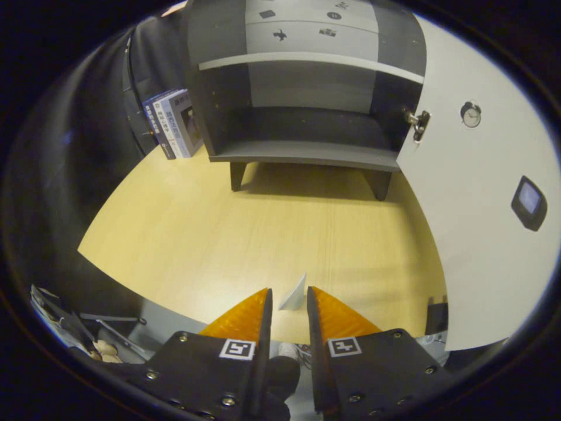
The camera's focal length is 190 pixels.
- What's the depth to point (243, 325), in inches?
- 3.4 in
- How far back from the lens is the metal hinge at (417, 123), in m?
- 0.199 m
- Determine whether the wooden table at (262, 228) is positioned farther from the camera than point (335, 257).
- Yes
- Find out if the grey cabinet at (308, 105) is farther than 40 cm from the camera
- Yes
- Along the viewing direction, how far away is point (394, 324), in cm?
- 21.9 cm
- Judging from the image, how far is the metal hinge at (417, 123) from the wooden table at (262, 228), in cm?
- 34.1 cm
